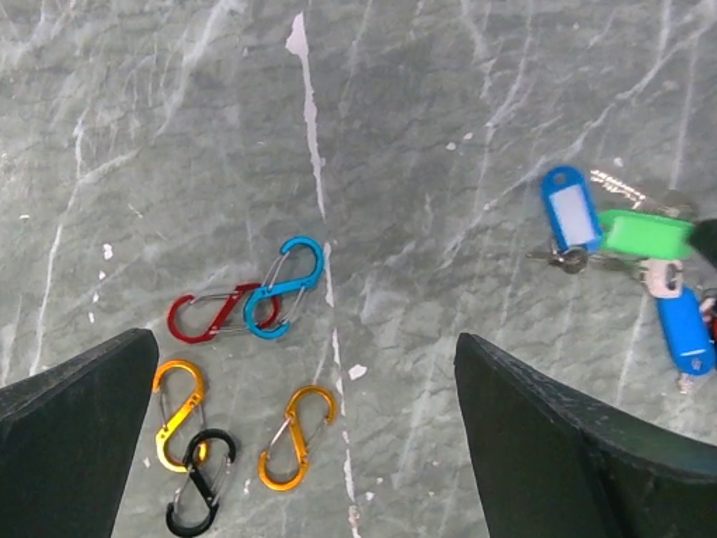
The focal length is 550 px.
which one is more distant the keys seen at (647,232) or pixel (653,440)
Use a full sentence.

For the keys seen at (647,232) versus pixel (653,440), the deeper object is the keys seen at (647,232).

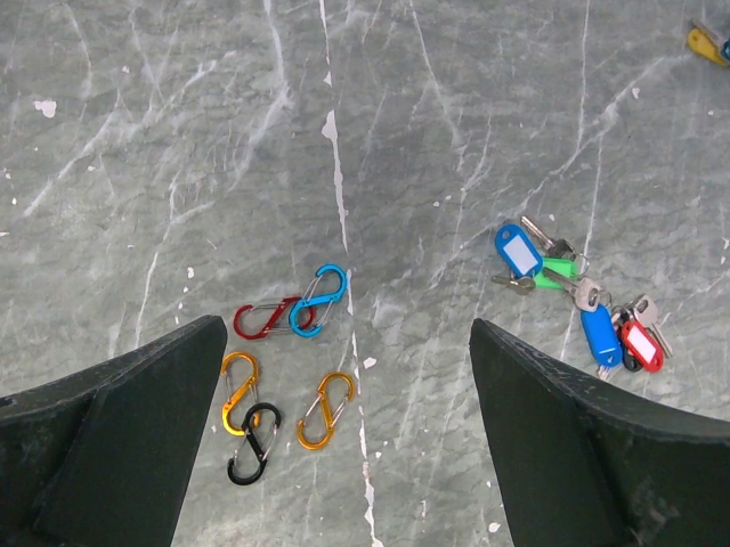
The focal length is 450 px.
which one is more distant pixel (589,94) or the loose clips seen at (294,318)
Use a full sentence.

For pixel (589,94) versus the loose clips seen at (294,318), the deeper object is pixel (589,94).

